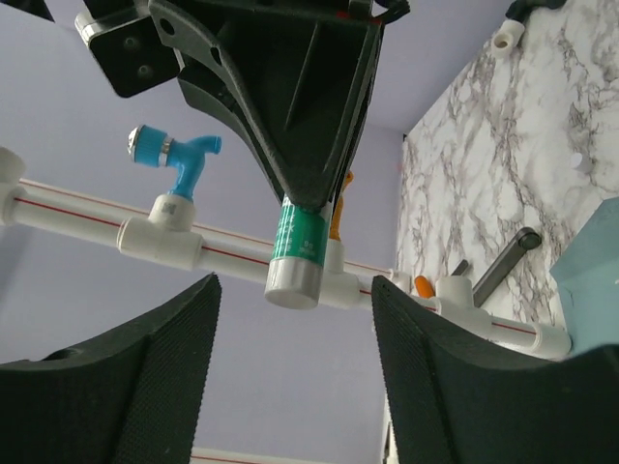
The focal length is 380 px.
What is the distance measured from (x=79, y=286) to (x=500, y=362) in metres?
0.811

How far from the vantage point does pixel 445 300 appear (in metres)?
0.384

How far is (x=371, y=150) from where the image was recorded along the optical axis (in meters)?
1.045

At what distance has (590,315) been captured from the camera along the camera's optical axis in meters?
0.404

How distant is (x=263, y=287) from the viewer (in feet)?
2.665

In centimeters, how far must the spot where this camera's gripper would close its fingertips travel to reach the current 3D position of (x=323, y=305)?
70.6

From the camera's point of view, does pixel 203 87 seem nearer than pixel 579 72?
Yes

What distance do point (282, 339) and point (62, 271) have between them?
1.473 feet

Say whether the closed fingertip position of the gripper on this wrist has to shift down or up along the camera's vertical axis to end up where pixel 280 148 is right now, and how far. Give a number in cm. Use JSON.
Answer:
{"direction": "up", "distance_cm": 5.2}

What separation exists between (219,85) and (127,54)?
0.192 feet

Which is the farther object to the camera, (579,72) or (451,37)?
(451,37)

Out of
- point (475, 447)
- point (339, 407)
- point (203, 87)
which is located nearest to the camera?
point (475, 447)

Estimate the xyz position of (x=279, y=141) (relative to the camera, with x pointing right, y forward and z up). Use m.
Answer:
(-0.013, 0.143, 0.036)

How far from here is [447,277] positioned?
40.5cm

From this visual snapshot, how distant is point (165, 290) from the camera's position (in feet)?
2.488

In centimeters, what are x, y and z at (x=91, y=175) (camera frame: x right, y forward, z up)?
(-47.8, 81.1, 13.2)

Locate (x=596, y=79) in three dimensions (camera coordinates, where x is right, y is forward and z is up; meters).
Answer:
(0.358, 0.474, 0.199)

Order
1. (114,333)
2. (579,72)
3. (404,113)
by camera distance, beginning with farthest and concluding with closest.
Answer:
(404,113) → (579,72) → (114,333)

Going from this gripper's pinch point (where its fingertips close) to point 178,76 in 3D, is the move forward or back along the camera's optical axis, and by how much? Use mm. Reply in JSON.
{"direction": "forward", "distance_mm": 44}

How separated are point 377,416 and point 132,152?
70.1 cm

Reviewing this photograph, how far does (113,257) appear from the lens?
75.4 centimetres

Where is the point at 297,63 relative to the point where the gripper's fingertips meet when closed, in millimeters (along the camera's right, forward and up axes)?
(0, 9, 92)

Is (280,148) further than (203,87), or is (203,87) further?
(203,87)

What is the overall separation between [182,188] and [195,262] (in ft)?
0.252

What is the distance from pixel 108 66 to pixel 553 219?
0.512 metres

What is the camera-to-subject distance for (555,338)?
15.96 inches

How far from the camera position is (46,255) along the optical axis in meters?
0.723
